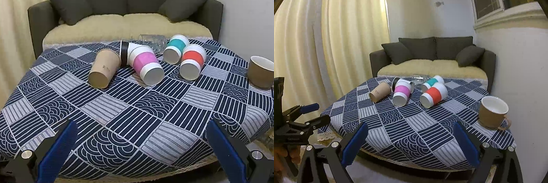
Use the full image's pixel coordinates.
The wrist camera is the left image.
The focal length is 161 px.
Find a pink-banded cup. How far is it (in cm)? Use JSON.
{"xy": [146, 64], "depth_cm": 36.9}
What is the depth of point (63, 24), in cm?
101.7
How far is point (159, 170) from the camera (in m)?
0.26
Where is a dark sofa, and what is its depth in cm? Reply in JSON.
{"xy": [126, 11], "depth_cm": 136.6}
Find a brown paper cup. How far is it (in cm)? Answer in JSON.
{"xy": [104, 68], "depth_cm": 35.6}
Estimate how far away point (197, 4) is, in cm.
104.0
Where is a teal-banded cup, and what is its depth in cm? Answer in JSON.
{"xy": [175, 48], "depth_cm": 46.5}
